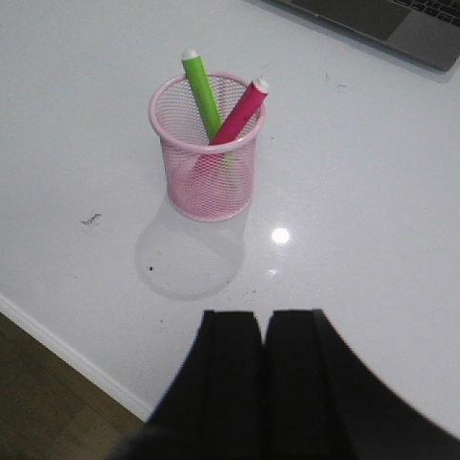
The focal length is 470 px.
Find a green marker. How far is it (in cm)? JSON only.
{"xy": [192, 59], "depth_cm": 35.1}
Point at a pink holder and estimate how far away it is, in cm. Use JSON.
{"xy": [211, 177], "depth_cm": 37.3}
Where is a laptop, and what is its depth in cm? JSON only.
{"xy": [429, 31], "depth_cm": 58.8}
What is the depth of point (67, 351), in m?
0.352
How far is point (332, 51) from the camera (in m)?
0.572
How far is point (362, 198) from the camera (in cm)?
44.6
